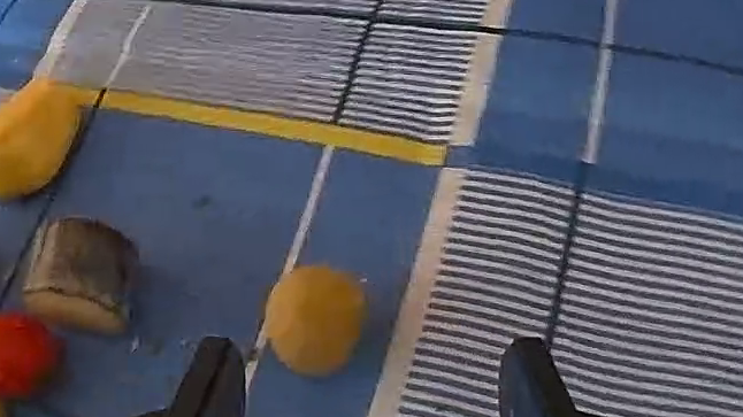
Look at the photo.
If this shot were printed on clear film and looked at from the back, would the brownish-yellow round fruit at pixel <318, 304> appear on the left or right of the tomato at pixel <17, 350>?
left

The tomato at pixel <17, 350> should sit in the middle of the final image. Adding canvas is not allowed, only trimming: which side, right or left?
right

